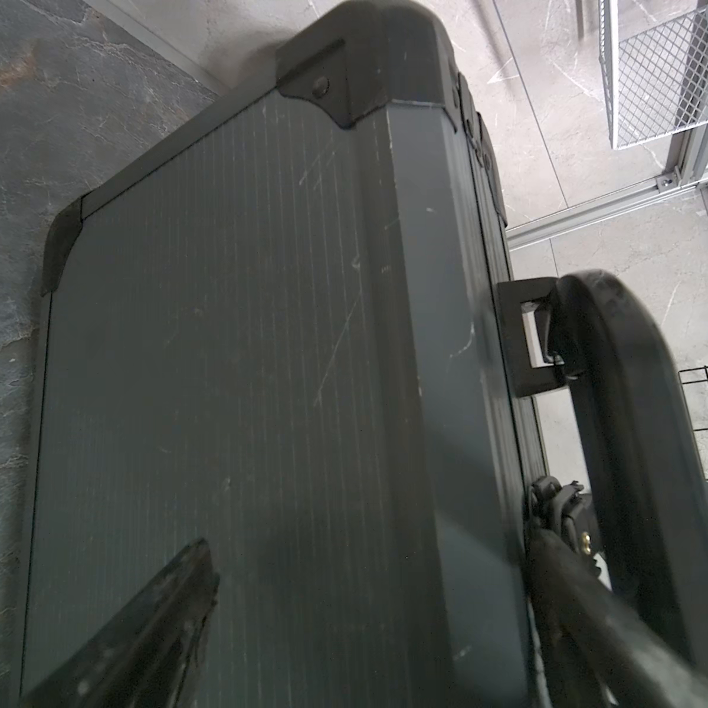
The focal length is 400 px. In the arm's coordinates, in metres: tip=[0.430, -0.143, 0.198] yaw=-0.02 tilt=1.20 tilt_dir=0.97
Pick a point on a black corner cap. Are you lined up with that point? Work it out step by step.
Black corner cap: pixel (371, 57)
Spot straight below the gripper: (367, 566)
Error right in the picture ≈ -0.027 m
Error up in the picture ≈ 0.126 m
Picture right, in the arm's axes = (cos(yaw), sin(yaw)) = (cos(-0.02), sin(-0.02)) = (1.000, -0.020)
Picture up, in the arm's axes = (-sin(yaw), cos(yaw)) = (0.020, 1.000)
Move = error right × picture right + error up × picture up = -0.027 × (1.000, -0.020) + 0.126 × (0.020, 1.000) = (-0.024, 0.127) m
Target = tip + move = (0.430, -0.143) + (-0.024, 0.127) = (0.406, -0.016) m
Length of the move = √((-0.024)² + 0.127²) = 0.129 m
Lined up (within 0.02 m)? 0.129 ≥ 0.02, so no
